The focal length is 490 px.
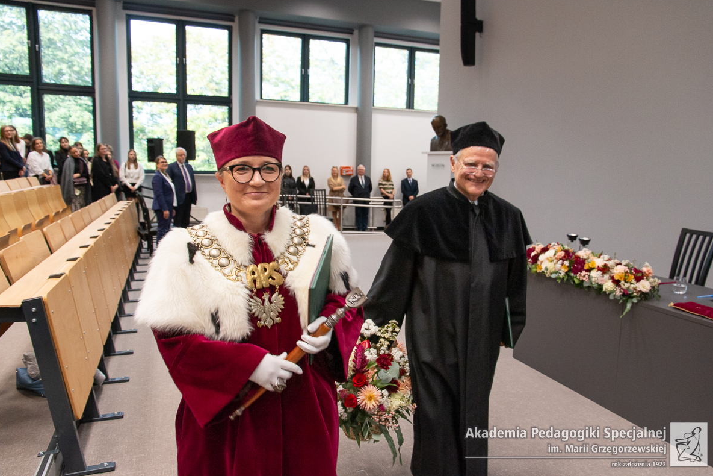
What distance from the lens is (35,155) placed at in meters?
9.02

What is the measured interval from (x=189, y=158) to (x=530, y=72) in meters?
7.17

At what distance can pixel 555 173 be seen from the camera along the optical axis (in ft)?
18.8

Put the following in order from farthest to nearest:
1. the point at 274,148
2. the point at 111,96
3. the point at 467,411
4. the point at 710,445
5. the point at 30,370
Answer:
the point at 111,96
the point at 30,370
the point at 710,445
the point at 467,411
the point at 274,148

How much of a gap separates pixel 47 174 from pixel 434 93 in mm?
10237

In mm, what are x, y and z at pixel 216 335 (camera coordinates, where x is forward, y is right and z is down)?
(1257, -361, 251)

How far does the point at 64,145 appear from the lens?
954 centimetres

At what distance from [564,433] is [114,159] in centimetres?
1068

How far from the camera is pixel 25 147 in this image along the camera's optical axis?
9769mm

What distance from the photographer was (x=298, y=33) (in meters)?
13.2

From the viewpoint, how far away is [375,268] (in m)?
7.21

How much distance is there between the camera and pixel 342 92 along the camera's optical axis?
13.7 m

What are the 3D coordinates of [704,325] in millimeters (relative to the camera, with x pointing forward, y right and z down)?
(2596, 1864, 466)

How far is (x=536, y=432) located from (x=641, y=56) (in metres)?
3.77

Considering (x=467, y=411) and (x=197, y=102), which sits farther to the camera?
(x=197, y=102)

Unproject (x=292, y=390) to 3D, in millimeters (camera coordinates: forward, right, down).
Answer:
(1381, -181, 432)

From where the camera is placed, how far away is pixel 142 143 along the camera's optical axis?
12491 mm

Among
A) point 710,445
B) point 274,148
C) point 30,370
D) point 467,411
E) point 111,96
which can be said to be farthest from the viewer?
point 111,96

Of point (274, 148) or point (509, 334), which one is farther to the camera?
point (509, 334)

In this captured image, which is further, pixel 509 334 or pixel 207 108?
pixel 207 108

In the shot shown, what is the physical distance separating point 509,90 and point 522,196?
1.42 meters

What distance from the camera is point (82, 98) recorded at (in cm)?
1186

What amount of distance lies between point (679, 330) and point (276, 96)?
474 inches
